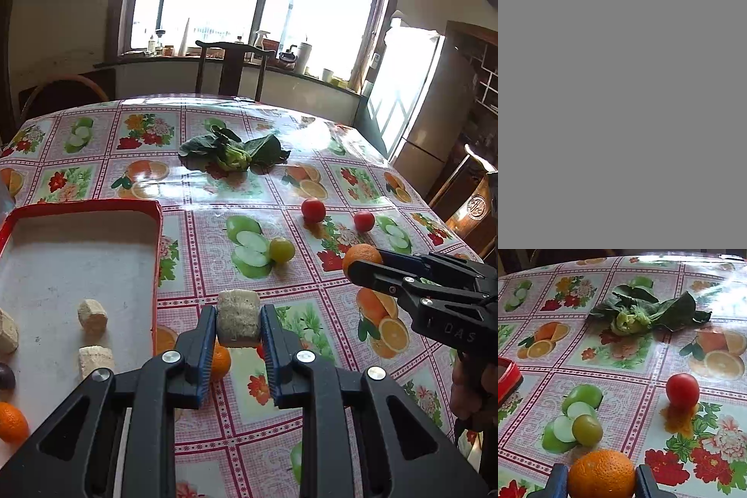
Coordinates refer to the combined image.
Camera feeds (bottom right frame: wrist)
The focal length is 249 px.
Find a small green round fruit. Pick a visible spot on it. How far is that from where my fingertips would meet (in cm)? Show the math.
Where the fingertips would meet: at (601, 474), depth ≈ 12.9 cm
Small green round fruit: at (587, 430), depth ≈ 20.5 cm
Ahead = object depth − fingertip depth = 20.5 − 12.9 = 7.6 cm
Right of the fingertips ≈ -1.1 cm
Down from the fingertips ≈ -1.7 cm
Straight-line distance = √(ahead² + right² + down²) = √(7.6² + (-1.1)² + (-1.7)²) = 7.9 cm
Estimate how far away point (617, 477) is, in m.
0.11
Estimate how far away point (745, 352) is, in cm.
24.8
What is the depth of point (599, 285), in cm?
40.2
